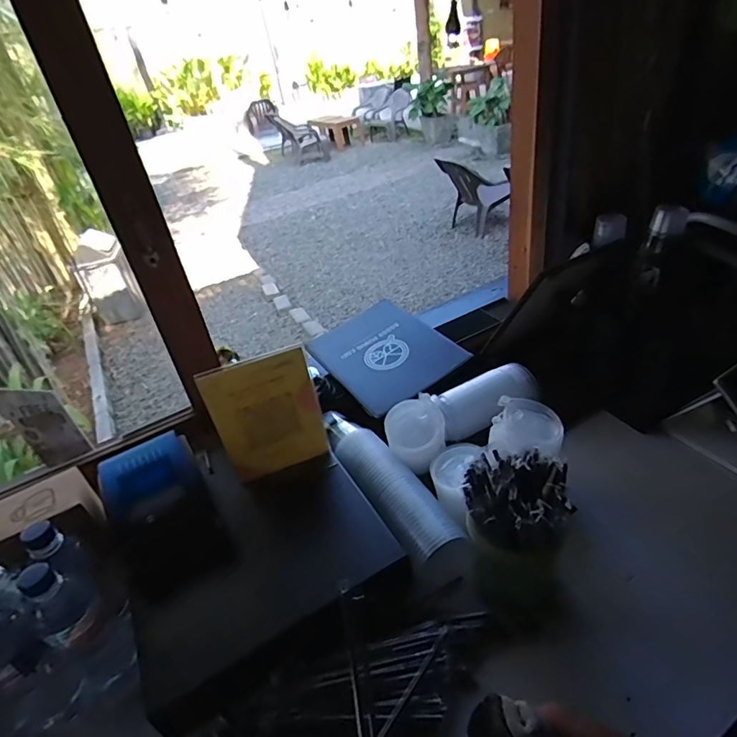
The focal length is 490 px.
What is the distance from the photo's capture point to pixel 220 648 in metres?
0.66

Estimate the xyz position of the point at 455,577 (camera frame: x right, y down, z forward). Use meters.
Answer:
(0.120, 0.287, 0.679)

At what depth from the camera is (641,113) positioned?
0.89 metres

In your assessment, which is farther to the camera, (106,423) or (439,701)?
(106,423)

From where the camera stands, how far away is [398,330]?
3.489 ft

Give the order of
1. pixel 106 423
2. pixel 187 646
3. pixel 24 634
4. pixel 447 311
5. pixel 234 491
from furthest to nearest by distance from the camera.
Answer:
pixel 106 423 > pixel 447 311 > pixel 234 491 > pixel 187 646 > pixel 24 634

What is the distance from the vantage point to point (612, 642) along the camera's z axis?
0.61 metres

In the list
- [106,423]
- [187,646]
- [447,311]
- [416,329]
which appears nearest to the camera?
[187,646]

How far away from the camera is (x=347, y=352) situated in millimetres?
1050

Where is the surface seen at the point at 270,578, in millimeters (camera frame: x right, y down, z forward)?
(-140, 302, 721)

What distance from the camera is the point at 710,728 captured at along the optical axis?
523mm

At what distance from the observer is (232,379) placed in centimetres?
67.7

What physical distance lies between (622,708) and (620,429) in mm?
463

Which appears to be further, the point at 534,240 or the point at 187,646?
the point at 534,240

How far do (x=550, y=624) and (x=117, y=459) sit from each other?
24.20 inches

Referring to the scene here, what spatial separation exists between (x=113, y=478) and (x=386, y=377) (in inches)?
19.77

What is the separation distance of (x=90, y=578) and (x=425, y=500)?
1.443ft

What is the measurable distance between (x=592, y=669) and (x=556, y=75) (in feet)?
2.97

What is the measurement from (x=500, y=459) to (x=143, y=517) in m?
0.46

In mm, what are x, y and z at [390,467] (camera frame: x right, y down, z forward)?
(35, 155, 777)

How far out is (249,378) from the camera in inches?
27.10

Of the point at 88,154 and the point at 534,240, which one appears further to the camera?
the point at 534,240

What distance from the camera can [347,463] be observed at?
2.601 ft
